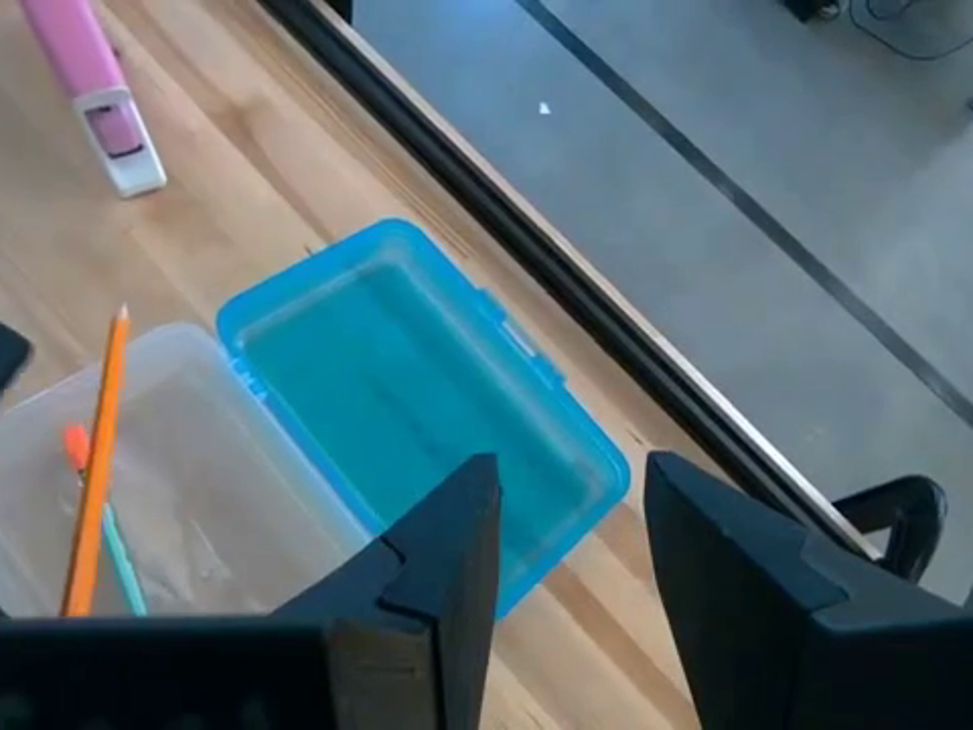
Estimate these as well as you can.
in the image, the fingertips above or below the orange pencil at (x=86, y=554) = above
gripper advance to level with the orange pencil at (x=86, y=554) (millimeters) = 66
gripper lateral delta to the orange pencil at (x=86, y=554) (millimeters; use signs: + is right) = -138
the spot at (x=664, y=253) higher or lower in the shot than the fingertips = higher
